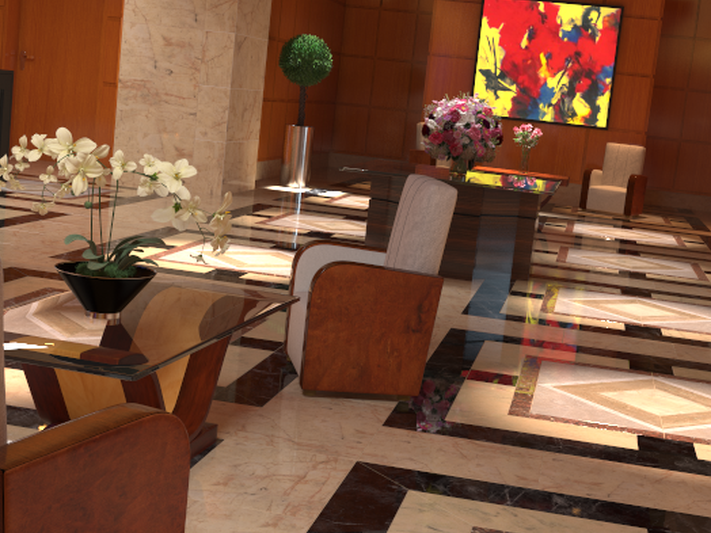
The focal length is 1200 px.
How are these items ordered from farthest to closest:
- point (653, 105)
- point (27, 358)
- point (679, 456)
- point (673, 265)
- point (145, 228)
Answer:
point (653, 105) → point (673, 265) → point (145, 228) → point (679, 456) → point (27, 358)

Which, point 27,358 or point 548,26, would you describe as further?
point 548,26

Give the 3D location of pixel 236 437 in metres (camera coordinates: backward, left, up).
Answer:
(-4.50, 0.44, -0.64)

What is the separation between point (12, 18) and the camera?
49.8 ft

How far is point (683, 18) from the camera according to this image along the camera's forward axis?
61.5 feet

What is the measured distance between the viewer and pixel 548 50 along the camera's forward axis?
17.0 m

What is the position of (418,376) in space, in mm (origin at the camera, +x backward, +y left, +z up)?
(-5213, -274, -476)

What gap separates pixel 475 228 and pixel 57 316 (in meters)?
5.34

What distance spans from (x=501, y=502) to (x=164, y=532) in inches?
66.3

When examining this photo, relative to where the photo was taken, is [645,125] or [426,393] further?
[645,125]

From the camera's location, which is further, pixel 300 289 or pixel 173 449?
pixel 300 289

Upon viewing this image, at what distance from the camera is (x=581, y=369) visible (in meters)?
6.31

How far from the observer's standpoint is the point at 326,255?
5.69m

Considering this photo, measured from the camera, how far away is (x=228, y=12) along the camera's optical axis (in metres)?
13.1

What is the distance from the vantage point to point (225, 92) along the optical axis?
13.2 m

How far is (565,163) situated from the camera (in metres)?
17.2

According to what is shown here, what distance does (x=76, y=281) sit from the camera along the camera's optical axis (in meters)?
3.89

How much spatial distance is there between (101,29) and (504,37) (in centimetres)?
567

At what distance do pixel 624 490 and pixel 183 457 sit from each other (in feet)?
7.12

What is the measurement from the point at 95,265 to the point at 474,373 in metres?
2.62

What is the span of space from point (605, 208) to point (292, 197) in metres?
4.64

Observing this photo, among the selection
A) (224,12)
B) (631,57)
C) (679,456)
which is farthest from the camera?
(631,57)

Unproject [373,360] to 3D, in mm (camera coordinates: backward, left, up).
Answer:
(-5168, -79, -402)
